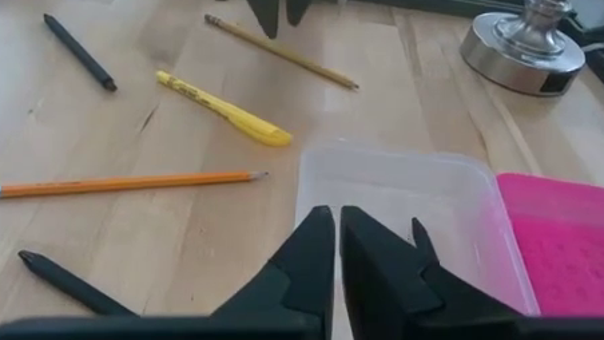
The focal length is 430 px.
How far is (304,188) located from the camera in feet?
0.968

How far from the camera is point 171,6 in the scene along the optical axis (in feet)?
1.576

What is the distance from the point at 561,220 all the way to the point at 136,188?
0.308m

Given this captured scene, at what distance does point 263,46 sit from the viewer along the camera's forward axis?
1.459 feet

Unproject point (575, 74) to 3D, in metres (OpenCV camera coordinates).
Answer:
(0.287, -0.101, 0.450)

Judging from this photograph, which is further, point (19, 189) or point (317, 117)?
point (317, 117)

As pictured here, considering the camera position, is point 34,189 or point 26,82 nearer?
point 34,189

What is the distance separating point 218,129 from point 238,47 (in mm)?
130

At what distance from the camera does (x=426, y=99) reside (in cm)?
42.3

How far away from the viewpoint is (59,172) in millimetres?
293

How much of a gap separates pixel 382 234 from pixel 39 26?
1.488 ft

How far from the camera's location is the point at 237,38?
0.452 metres

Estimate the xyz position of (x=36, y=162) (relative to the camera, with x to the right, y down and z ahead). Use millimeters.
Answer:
(-184, -5, 297)

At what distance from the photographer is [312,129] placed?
0.365 m

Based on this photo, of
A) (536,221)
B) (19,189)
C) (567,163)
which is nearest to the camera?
(19,189)

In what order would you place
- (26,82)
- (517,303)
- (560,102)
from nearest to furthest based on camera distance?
1. (517,303)
2. (26,82)
3. (560,102)

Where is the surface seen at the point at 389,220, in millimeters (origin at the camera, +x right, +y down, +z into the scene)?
(61, 35, 302)

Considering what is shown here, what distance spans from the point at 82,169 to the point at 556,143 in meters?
0.406

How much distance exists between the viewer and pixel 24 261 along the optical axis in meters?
0.241

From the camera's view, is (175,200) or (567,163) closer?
(175,200)

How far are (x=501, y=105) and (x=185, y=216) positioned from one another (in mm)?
332

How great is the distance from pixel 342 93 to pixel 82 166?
0.763 feet

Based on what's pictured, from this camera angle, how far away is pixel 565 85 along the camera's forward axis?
45.5 centimetres
